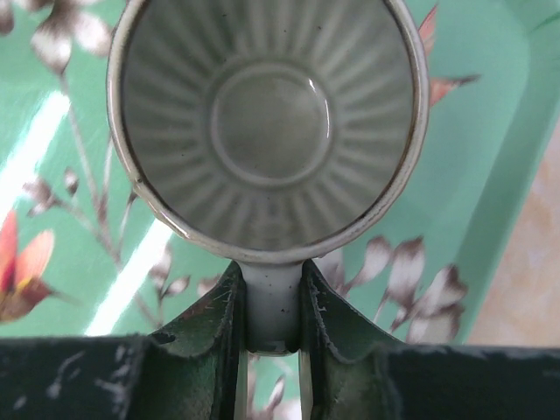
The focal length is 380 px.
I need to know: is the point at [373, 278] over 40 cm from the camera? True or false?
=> false
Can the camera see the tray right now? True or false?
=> true
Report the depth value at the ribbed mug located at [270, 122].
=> 13.8 cm
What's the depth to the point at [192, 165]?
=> 12.5 cm
